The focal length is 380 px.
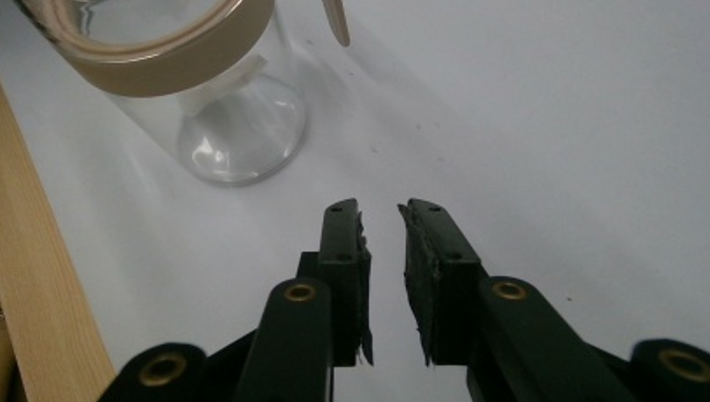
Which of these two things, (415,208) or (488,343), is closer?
(488,343)

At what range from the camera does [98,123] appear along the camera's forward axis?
0.225 m

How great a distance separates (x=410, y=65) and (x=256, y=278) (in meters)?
0.147

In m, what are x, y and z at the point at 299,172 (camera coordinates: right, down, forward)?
(-0.029, -0.015, 0.201)

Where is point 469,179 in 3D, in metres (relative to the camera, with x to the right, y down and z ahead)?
(0.057, -0.011, 0.192)

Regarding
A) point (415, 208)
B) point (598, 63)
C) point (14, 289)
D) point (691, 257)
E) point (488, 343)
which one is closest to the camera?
point (488, 343)

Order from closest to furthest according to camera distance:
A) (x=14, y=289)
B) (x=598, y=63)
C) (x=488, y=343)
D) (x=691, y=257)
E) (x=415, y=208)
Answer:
(x=488, y=343), (x=415, y=208), (x=691, y=257), (x=14, y=289), (x=598, y=63)

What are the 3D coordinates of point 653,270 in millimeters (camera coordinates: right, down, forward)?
(132, 31, 168)

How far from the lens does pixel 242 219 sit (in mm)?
193

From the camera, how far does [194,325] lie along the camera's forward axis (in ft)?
0.574

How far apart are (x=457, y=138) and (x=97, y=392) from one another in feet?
0.691

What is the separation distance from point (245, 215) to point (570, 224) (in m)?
0.158

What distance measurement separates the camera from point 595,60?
214 millimetres

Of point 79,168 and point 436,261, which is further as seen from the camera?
point 79,168

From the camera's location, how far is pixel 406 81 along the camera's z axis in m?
0.218

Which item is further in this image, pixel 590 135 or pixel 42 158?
pixel 42 158

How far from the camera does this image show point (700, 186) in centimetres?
18.1

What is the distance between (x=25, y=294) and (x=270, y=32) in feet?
0.589

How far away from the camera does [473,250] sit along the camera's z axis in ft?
0.255

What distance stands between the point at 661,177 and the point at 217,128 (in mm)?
208

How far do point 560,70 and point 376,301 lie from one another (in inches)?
6.41

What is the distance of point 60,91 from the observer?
23.7 centimetres

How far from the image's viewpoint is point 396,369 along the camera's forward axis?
6.34 inches
